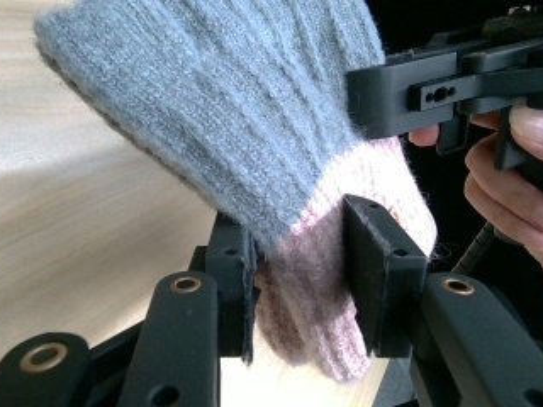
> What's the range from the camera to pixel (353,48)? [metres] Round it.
About 0.11 m
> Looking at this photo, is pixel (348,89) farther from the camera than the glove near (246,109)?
Yep
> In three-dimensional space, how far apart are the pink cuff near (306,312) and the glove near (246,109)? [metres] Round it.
About 0.06 m
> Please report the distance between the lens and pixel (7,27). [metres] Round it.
About 0.18 m
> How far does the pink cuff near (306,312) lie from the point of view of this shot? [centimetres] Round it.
About 11 cm
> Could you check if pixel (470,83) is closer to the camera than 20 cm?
Yep
